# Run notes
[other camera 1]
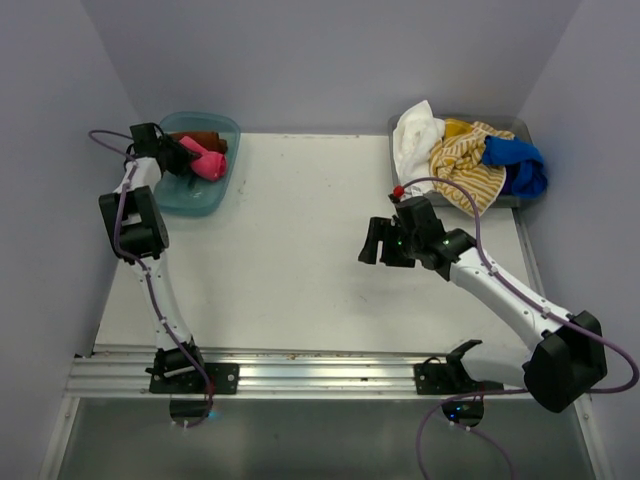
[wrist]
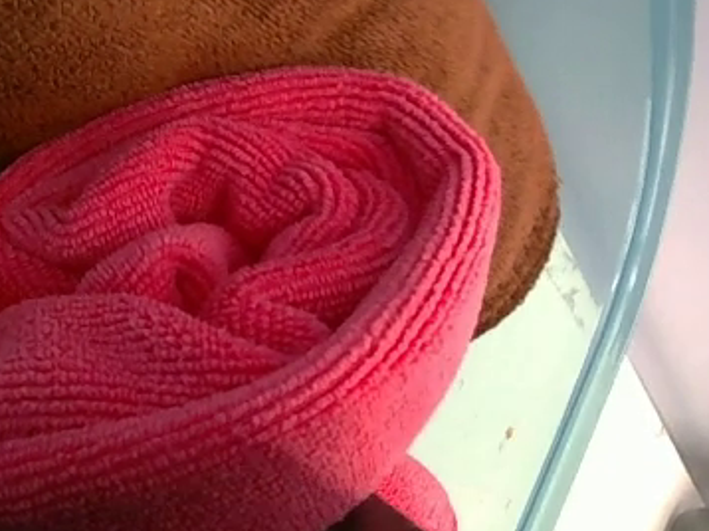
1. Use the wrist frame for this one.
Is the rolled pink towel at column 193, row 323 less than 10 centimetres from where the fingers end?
yes
